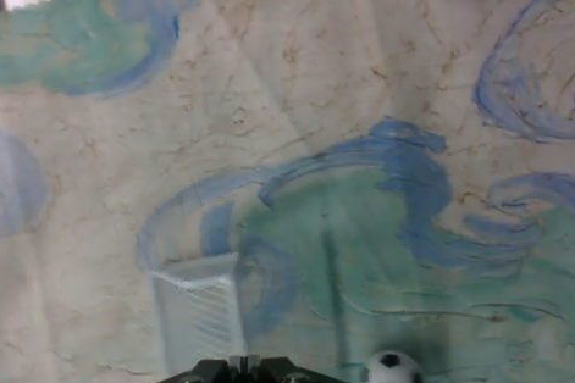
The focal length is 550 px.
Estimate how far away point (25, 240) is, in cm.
33.5
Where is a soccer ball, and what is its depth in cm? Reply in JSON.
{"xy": [392, 376], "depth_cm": 30.4}
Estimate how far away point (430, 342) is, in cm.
32.9
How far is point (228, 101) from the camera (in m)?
0.32
